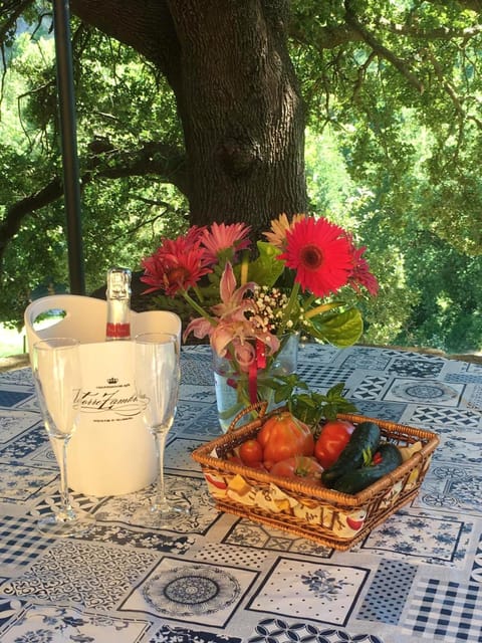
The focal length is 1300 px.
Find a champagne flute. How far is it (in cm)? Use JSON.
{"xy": [60, 422], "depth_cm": 158.0}
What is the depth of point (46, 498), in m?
1.713
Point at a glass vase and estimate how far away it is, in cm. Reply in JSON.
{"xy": [240, 382], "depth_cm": 182.8}
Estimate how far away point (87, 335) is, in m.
1.872
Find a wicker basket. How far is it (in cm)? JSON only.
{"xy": [309, 496], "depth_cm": 152.3}
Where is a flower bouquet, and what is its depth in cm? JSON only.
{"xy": [261, 298], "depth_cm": 176.3}
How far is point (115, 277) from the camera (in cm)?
163.6
